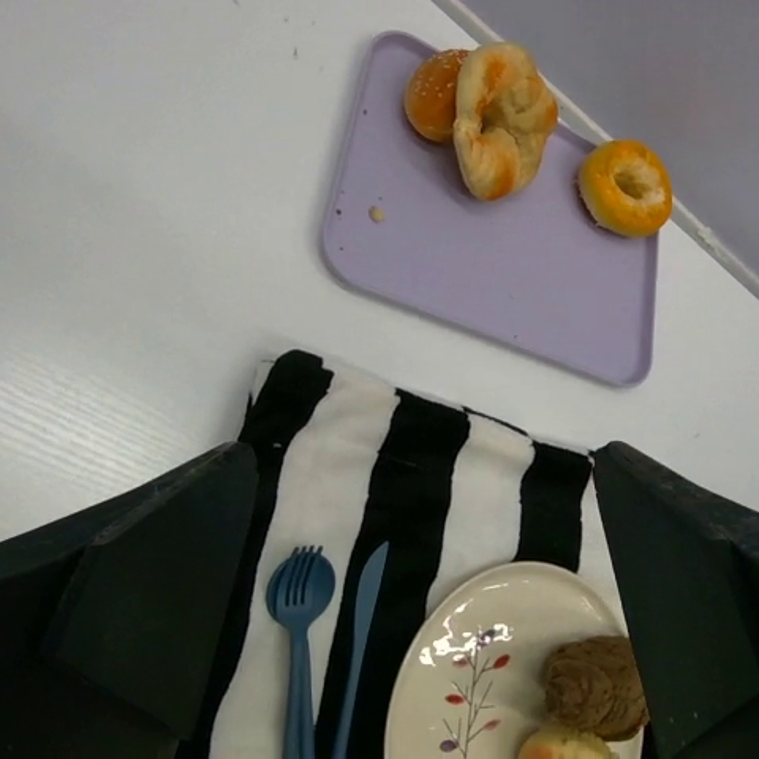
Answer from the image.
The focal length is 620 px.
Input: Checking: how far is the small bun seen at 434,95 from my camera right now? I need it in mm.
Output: Depth: 447 mm.
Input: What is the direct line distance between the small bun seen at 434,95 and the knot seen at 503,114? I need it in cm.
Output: Approximately 5.2 cm.
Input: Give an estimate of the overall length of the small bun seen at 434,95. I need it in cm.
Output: About 6.2 cm, I think.
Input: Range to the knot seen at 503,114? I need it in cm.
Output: About 45.1 cm from the camera.
